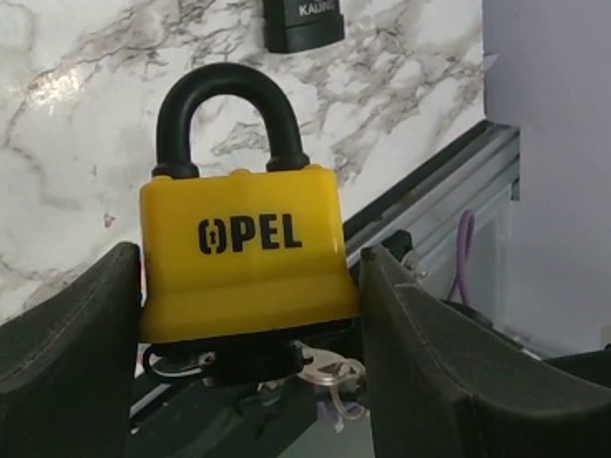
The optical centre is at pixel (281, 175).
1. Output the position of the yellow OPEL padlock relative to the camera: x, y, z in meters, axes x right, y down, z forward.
[-0.007, 0.018, 0.135]
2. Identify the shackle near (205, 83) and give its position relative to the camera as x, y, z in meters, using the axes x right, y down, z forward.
[-0.018, -0.021, 0.151]
